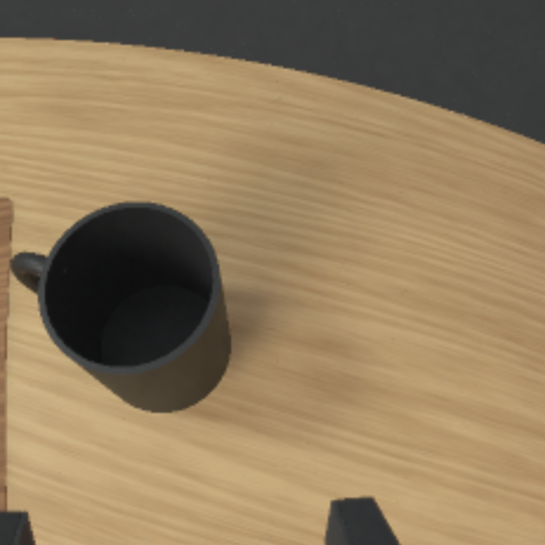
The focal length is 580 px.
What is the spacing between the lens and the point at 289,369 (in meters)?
0.320

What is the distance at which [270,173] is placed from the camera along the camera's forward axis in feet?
1.213

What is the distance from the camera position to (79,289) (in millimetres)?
273

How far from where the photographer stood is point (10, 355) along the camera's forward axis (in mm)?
319

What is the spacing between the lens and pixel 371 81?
1349mm

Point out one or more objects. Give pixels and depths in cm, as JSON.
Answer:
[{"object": "mug", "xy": [135, 303], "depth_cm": 32.9}]

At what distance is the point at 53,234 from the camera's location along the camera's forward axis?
0.351m

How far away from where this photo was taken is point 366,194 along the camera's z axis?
36.6 cm

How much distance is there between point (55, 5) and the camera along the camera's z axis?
4.813ft
